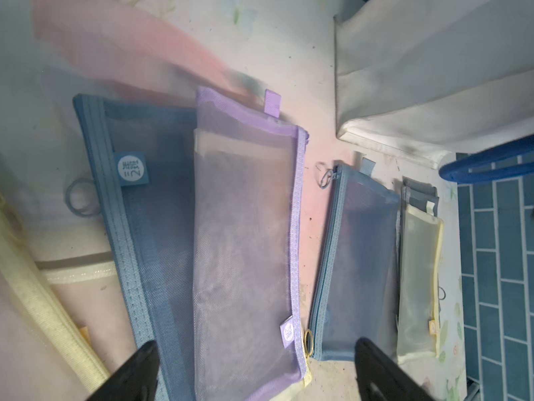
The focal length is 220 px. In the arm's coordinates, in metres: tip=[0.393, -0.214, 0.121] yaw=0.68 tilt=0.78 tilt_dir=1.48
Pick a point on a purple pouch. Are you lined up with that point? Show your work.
Purple pouch: pixel (245, 226)
Going straight down, the gripper lands at: (187, 290)
Error right in the image ≈ 0.052 m
Error up in the image ≈ 0.047 m
Image right, in the arm's axes = (cos(yaw), sin(yaw)) = (cos(0.68), sin(0.68)) = (0.778, 0.629)
Image up, in the arm's axes = (-sin(yaw), cos(yaw)) = (-0.629, 0.778)
Move = error right × image right + error up × image up = 0.052 × (0.778, 0.629) + 0.047 × (-0.629, 0.778) = (0.011, 0.069) m
New position = tip + move = (0.393, -0.214) + (0.011, 0.069) = (0.404, -0.145) m
Distance to move = √(0.011² + 0.069²) = 0.070 m
Lined up (within 0.02 m)? 0.070 ≥ 0.02, so no
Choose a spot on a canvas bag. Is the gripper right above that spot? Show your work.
Canvas bag: pixel (429, 69)
Going straight down, the gripper lands at: (187, 290)
Error right in the image ≈ 0.215 m
Error up in the image ≈ 0.194 m
Image right, in the arm's axes = (cos(yaw), sin(yaw)) = (cos(0.68), sin(0.68)) = (0.778, 0.629)
Image up, in the arm's axes = (-sin(yaw), cos(yaw)) = (-0.629, 0.778)
Move = error right × image right + error up × image up = 0.215 × (0.778, 0.629) + 0.194 × (-0.629, 0.778) = (0.045, 0.286) m
New position = tip + move = (0.393, -0.214) + (0.045, 0.286) = (0.438, 0.072) m
Distance to move = √(0.045² + 0.286²) = 0.290 m
Lined up (within 0.02 m)? 0.290 ≥ 0.02, so no
